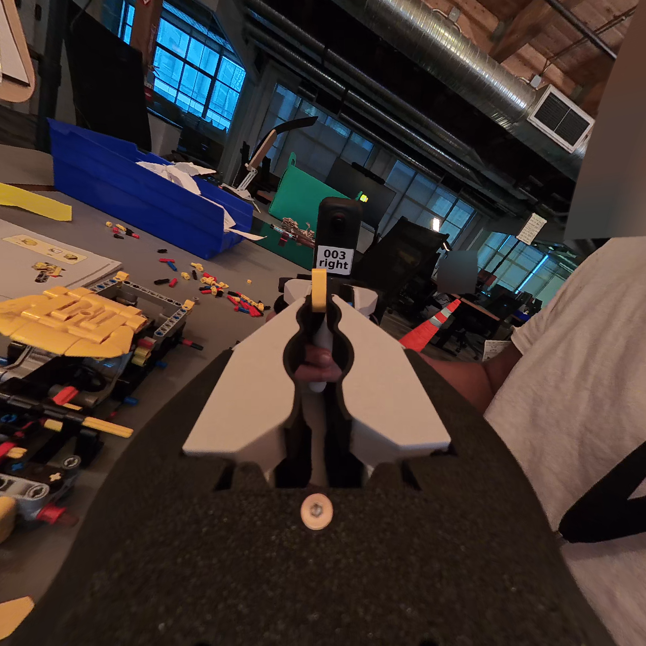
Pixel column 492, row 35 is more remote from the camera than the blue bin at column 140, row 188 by 266.1cm.
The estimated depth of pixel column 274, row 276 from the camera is 61.4cm.
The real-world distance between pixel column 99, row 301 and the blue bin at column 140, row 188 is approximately 36.4cm.
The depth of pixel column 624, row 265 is 25.3cm.
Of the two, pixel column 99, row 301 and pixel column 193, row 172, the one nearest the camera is pixel column 99, row 301.
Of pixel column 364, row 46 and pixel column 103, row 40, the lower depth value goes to pixel column 103, row 40.
